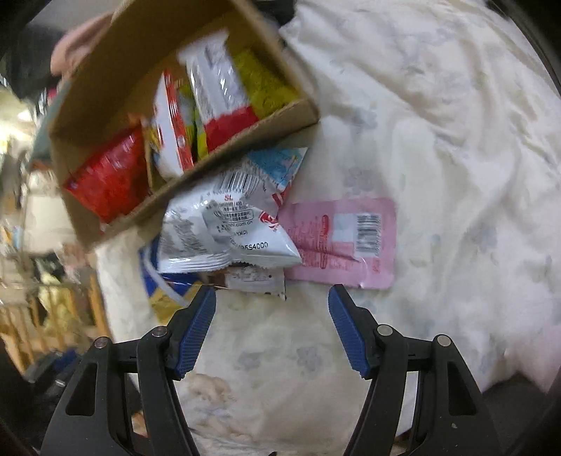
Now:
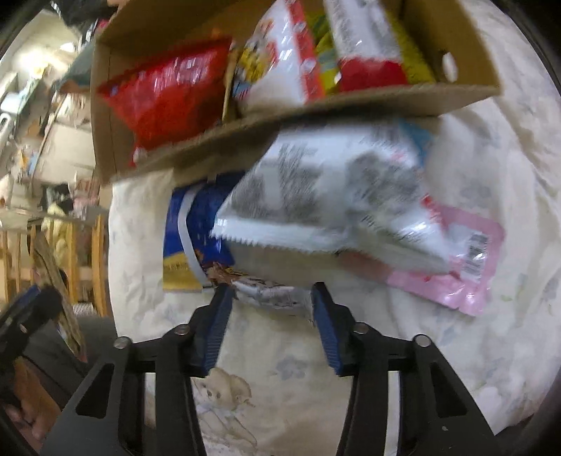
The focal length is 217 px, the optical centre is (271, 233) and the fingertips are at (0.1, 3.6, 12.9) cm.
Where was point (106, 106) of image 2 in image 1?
[72, 197]
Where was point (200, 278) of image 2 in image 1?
[180, 303]
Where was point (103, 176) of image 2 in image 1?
[84, 245]
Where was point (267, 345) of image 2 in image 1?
[228, 345]
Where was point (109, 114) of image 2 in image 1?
[76, 203]
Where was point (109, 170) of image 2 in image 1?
[87, 240]
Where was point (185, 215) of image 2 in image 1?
[147, 262]
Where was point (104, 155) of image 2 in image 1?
[80, 229]
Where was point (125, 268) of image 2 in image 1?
[122, 315]
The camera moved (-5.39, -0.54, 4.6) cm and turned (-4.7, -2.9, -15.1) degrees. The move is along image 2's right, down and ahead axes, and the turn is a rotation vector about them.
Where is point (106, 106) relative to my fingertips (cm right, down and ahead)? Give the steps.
Same point in image 1: (72, 197)
Lens distortion: too large to triangulate
Depth by eye ≈ 13.8 cm
Right of the camera ≈ -16.4 cm
Down from the camera ≈ -12.5 cm
From the fingertips = (right, down, depth) − fingertips = (-16.4, -12.5, 13.8) − (0.1, 3.6, 12.9) = (-16.5, -16.1, 0.9) cm
Would the fingertips close on that exact spot? no
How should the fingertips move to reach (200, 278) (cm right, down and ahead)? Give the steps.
Same point in image 1: (180, 303)
Lens distortion: too large to triangulate
Depth by eye ≈ 16.1 cm
Right of the camera ≈ -5.7 cm
Down from the camera ≈ 3.6 cm
From the fingertips = (right, down, depth) − fingertips = (-5.7, 3.6, 16.1) − (0.1, 3.6, 12.9) = (-5.8, 0.0, 3.2) cm
Would the fingertips close on that exact spot? no
